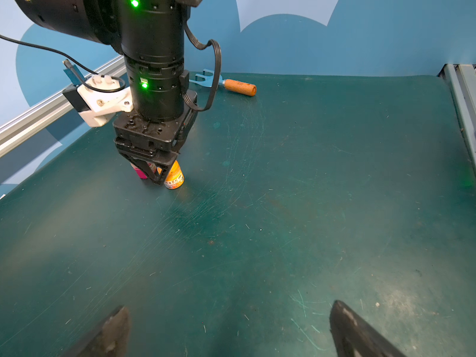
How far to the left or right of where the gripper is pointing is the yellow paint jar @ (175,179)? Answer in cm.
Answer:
8.0 cm left
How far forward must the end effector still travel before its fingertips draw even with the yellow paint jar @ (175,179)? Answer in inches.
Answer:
around 8.6 in
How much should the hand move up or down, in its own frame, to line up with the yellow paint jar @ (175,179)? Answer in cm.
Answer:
3.1 cm down
